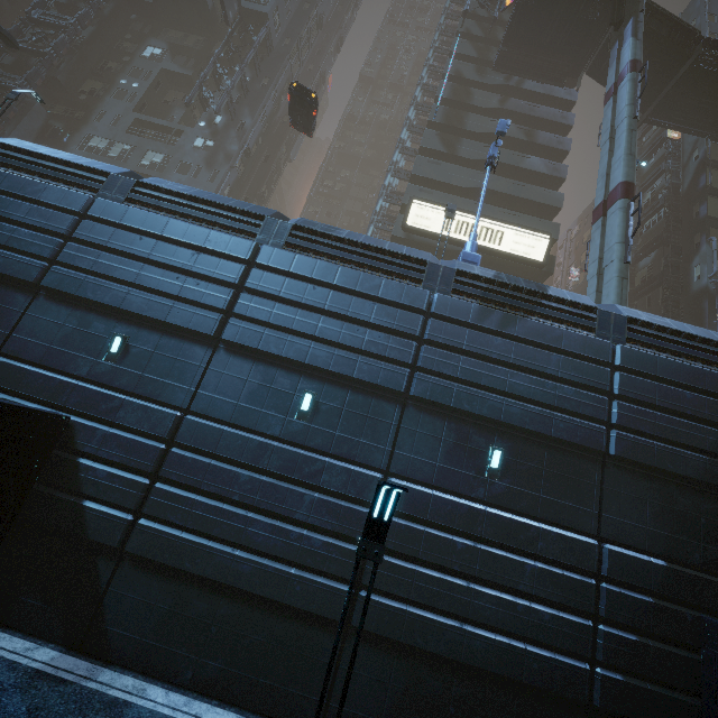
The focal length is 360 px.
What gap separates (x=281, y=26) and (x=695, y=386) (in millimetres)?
45610

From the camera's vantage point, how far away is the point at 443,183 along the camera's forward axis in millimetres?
28109

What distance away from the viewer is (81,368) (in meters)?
10.6

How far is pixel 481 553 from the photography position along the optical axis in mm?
9359

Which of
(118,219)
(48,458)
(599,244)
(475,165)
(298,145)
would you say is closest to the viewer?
(48,458)

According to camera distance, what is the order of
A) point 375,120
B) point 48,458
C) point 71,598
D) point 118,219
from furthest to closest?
point 375,120
point 118,219
point 48,458
point 71,598

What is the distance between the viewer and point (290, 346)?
429 inches

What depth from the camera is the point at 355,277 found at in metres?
11.8

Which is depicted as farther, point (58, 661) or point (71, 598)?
point (71, 598)

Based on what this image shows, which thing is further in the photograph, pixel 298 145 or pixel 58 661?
pixel 298 145

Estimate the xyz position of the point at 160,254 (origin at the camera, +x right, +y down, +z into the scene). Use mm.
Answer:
(-6455, -3420, 11703)

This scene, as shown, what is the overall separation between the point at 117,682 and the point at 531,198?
33693mm

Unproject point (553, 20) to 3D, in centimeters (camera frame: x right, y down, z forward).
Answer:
(1465, -2545, 2702)

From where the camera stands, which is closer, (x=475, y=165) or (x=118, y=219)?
(x=118, y=219)

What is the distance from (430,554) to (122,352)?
10.5 m

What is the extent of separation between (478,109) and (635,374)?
2962 centimetres

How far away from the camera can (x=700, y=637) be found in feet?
29.4

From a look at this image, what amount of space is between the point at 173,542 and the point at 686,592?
13.3 meters

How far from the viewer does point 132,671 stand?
8.48m

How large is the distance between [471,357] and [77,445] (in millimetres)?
11533

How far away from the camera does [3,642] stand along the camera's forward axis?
26.7 feet

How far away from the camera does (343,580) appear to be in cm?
909

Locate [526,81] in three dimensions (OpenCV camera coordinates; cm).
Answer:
(1494, -2473, 3197)
